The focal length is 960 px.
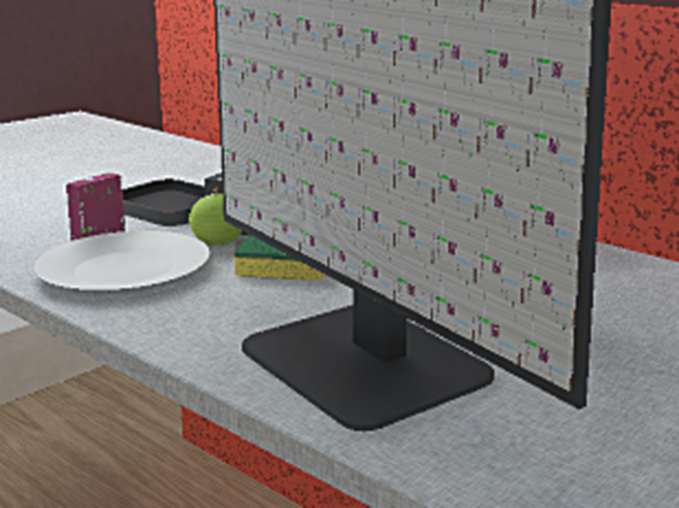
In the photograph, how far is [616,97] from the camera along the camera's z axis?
142.6cm

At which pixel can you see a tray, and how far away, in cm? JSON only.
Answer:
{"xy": [161, 199], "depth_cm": 147.4}

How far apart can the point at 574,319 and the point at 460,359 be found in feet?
0.833

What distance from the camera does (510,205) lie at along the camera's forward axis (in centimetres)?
71.5

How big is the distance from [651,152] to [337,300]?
60.2cm

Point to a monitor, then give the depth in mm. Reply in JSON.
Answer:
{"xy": [418, 146], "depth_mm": 795}

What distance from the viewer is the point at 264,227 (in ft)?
3.457

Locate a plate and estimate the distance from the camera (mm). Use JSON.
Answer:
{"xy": [121, 260], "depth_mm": 1221}

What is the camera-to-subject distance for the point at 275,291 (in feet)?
3.695

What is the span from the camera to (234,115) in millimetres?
1062

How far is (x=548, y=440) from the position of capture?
0.804m

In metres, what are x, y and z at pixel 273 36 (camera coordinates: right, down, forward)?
(-0.067, -0.218, 0.956)

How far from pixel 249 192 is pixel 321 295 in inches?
5.79

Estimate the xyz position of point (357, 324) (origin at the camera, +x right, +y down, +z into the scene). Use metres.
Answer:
(0.018, 0.069, 0.954)

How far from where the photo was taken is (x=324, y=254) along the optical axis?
960 millimetres

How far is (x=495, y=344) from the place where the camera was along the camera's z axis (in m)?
0.765

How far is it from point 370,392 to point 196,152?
982 mm

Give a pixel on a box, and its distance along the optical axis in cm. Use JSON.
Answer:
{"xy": [95, 205], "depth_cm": 128.2}
